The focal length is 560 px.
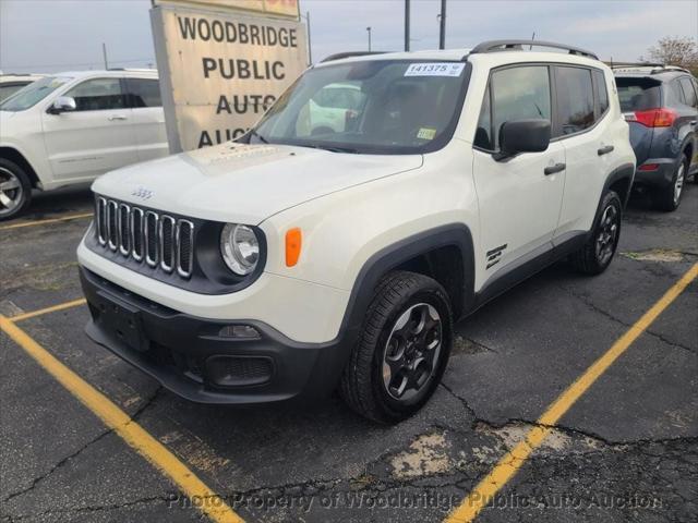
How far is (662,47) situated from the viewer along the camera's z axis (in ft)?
56.4

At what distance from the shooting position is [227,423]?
9.53 feet

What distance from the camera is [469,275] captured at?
3.04 meters

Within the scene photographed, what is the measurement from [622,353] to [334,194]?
238 centimetres

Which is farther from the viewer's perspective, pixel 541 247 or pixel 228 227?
pixel 541 247

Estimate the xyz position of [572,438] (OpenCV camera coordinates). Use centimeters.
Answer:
(109, 87, 276)

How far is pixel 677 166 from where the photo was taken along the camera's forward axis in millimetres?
7043

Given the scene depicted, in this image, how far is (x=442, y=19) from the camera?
1605cm

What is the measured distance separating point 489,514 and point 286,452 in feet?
3.13

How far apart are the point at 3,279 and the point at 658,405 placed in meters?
5.24

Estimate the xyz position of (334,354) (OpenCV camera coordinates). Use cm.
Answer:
(-6, 38, 233)

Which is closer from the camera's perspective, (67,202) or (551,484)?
(551,484)

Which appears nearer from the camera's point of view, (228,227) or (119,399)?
(228,227)

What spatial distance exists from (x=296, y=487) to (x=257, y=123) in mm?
2486

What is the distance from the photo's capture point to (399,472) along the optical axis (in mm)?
2531

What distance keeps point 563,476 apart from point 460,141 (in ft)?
5.58

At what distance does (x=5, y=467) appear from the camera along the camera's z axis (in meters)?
2.60

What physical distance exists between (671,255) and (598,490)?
13.2 ft

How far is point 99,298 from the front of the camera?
2.68 metres

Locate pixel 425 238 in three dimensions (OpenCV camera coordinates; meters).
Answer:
(0.36, -0.11, 2.64)

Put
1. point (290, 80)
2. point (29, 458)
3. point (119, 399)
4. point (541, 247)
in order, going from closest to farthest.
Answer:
point (29, 458), point (119, 399), point (541, 247), point (290, 80)

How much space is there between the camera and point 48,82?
773 centimetres

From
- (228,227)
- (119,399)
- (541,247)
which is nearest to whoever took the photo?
(228,227)
